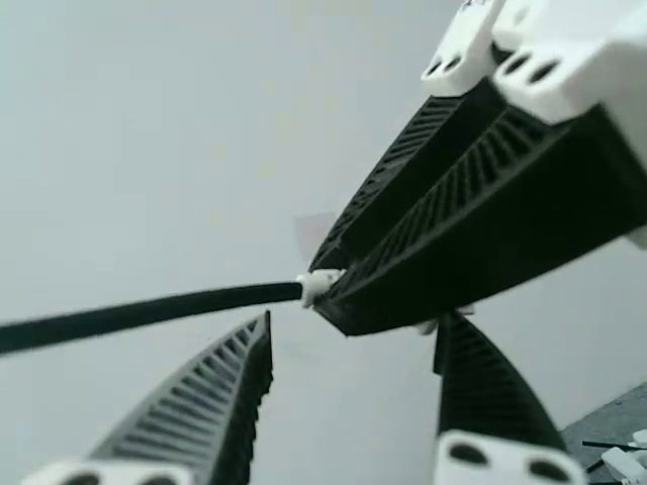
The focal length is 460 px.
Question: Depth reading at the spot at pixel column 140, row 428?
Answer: about 8.3 centimeters

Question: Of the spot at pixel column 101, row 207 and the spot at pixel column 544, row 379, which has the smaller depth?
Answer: the spot at pixel column 101, row 207

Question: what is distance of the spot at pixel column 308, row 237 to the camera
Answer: about 57.6 centimeters

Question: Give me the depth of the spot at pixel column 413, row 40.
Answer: about 66.9 centimeters

